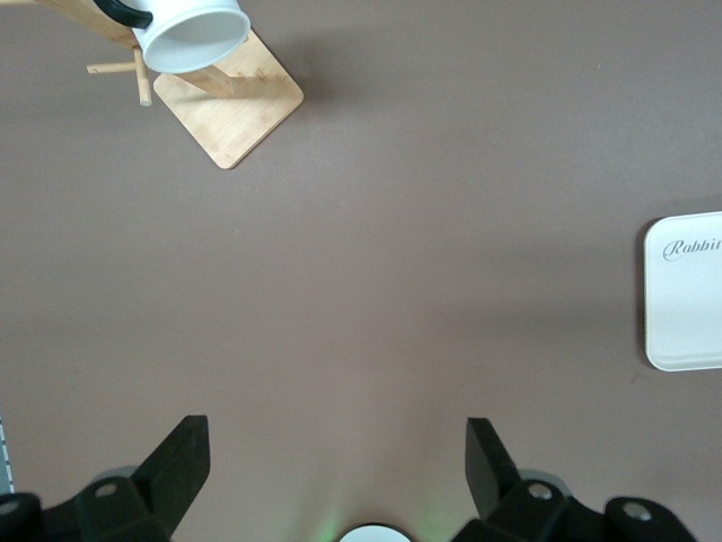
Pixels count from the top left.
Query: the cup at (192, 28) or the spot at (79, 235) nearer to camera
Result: cup at (192, 28)
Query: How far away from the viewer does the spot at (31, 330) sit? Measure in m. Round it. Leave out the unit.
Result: 0.71
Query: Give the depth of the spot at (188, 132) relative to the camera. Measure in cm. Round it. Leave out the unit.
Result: 63
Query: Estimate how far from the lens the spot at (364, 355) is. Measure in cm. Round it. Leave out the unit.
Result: 67
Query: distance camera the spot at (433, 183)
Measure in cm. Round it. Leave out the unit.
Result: 61
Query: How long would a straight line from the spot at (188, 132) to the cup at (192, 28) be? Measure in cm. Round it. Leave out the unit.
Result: 31
